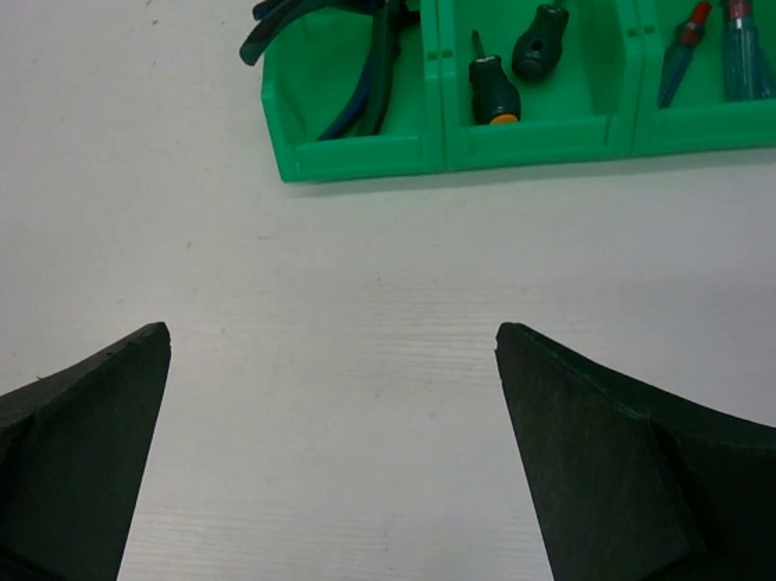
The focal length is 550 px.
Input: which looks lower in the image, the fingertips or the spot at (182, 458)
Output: the spot at (182, 458)
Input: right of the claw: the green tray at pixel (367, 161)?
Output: yes
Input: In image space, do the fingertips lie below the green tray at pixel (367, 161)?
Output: yes
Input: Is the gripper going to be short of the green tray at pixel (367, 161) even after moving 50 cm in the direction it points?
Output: no
